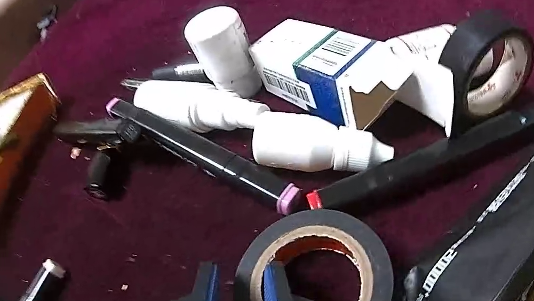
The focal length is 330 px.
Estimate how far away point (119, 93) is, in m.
0.273
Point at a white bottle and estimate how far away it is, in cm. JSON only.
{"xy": [288, 140], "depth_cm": 14.8}
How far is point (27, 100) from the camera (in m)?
0.269
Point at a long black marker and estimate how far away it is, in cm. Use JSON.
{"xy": [214, 160], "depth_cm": 16.1}
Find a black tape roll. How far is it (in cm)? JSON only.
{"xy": [489, 75], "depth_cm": 13.3}
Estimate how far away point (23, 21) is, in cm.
111.3
